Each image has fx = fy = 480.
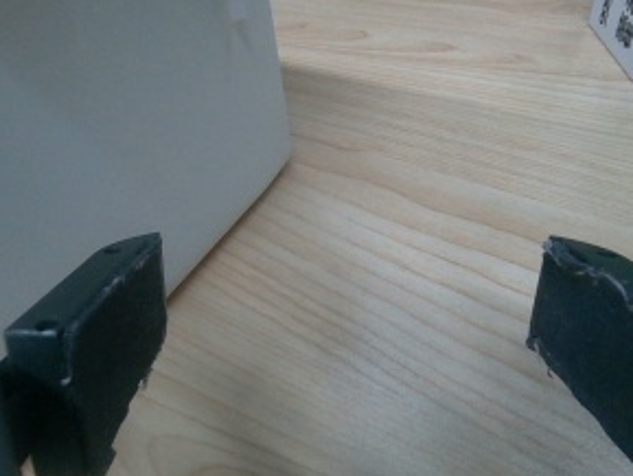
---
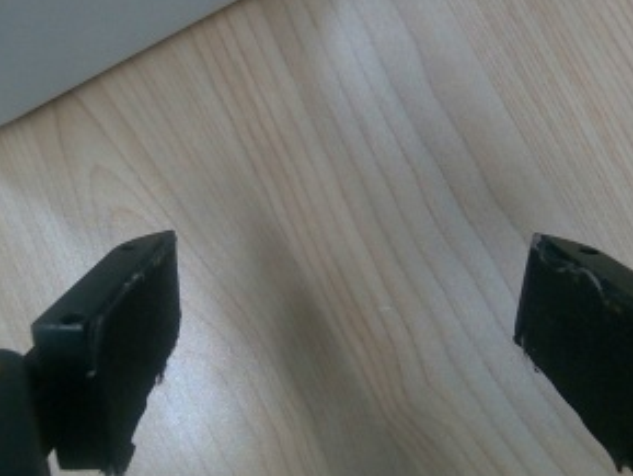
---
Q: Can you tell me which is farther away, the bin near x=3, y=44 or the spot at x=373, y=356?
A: The spot at x=373, y=356.
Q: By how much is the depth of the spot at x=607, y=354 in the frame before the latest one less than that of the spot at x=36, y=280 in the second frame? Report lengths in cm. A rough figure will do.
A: 7cm.
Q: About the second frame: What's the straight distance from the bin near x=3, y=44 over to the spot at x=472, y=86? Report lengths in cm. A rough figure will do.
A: 14cm.
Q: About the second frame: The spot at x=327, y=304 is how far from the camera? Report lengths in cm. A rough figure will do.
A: 15cm.
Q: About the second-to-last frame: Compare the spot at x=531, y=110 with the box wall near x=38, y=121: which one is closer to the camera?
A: The box wall near x=38, y=121.
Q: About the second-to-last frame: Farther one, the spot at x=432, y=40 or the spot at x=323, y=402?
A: The spot at x=432, y=40.
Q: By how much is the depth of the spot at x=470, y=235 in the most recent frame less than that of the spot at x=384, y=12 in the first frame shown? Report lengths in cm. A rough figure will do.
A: 12cm.
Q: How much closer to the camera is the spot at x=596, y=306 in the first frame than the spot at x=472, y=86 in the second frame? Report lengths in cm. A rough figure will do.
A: 9cm.
